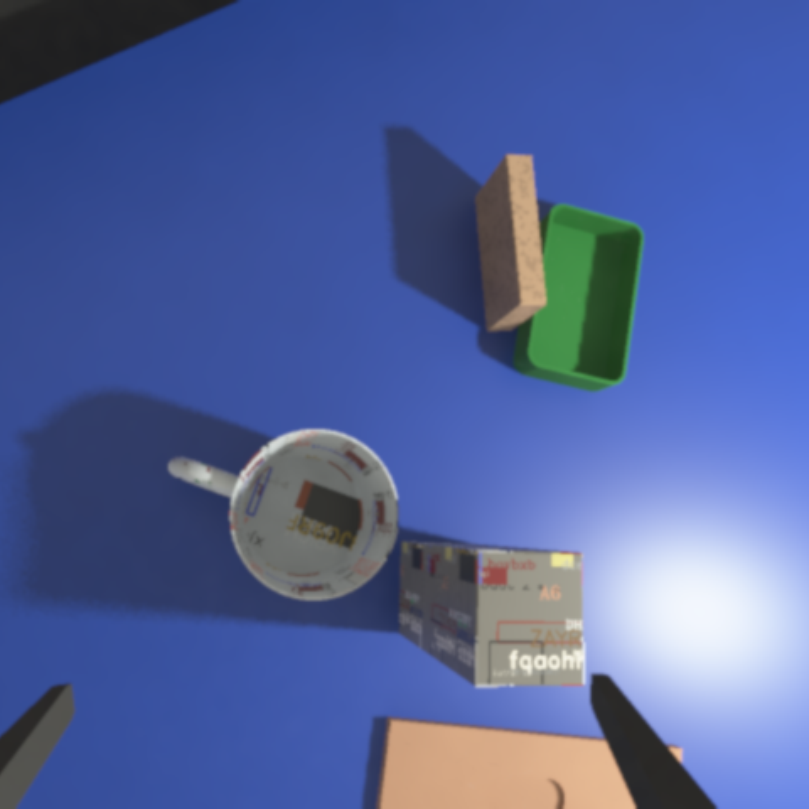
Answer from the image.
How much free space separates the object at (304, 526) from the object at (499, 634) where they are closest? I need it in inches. 0.8
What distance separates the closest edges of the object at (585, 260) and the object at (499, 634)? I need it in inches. 4.6
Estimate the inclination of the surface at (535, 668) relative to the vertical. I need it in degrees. 90
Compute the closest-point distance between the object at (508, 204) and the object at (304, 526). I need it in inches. 5.1
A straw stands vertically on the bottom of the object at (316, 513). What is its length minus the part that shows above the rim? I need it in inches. 3.2
